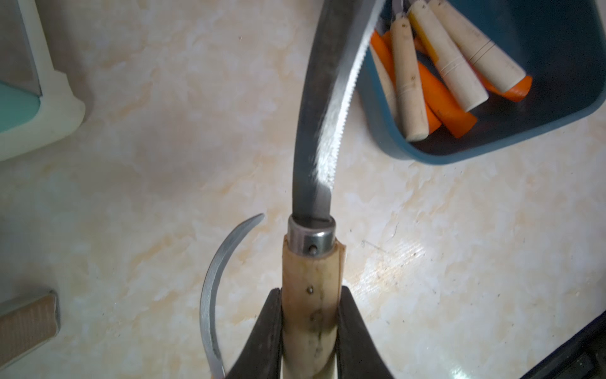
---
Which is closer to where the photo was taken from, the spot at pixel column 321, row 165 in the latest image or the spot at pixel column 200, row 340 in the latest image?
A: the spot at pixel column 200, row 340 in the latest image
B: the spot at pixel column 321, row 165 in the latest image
B
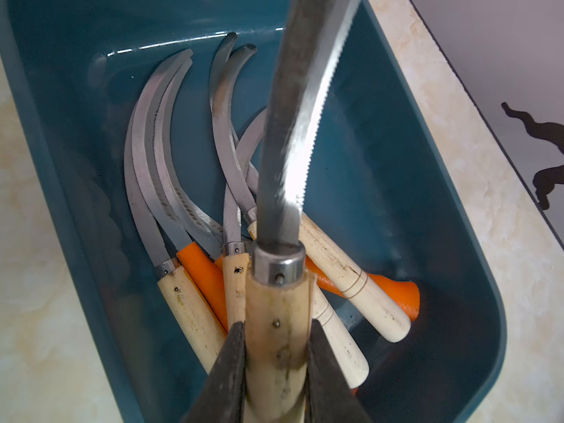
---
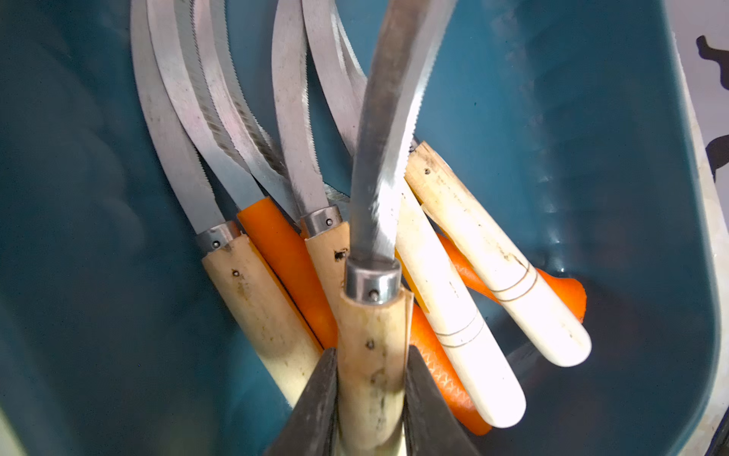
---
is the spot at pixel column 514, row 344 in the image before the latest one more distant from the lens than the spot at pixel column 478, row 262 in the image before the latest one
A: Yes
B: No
A
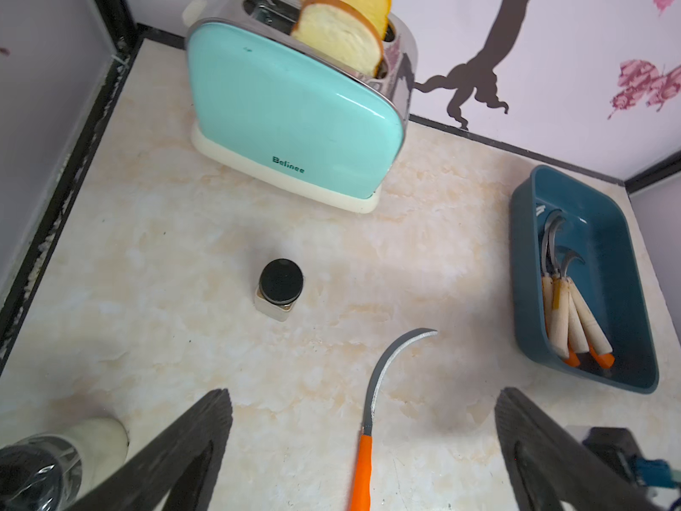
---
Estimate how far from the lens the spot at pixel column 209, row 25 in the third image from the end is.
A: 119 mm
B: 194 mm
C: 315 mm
B
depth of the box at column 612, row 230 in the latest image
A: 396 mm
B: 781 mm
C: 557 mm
C
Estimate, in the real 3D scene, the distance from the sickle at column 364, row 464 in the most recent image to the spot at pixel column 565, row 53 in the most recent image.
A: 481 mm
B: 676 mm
B
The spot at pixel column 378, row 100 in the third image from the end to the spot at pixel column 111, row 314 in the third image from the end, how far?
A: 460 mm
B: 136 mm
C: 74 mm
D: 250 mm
D
